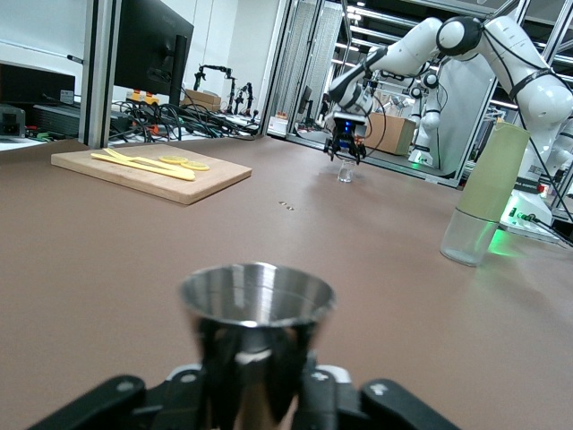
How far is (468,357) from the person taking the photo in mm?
318

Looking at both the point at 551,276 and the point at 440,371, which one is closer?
the point at 440,371

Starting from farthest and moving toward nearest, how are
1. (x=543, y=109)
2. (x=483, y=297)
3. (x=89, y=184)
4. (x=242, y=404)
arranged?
(x=543, y=109)
(x=89, y=184)
(x=483, y=297)
(x=242, y=404)

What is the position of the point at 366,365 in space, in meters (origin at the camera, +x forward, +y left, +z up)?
(0.272, -0.060, -0.116)

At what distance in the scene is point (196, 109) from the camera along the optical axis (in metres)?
1.572

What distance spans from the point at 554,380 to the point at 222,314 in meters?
0.345

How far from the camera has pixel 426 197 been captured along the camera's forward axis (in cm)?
119.4

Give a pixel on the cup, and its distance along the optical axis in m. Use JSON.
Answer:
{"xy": [257, 300], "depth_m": 0.138}

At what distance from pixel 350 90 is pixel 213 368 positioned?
1058 mm

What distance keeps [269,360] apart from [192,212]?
0.420m

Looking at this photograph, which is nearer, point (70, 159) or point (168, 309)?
point (168, 309)

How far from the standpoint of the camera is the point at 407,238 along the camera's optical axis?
642mm

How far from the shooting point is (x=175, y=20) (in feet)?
4.458

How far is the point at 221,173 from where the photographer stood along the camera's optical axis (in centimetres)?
69.8

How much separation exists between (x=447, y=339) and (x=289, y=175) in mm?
685

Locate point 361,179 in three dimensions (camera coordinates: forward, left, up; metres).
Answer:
(1.206, -0.247, 0.137)

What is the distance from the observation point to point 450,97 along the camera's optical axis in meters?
2.839

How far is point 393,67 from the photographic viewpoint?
102.1cm
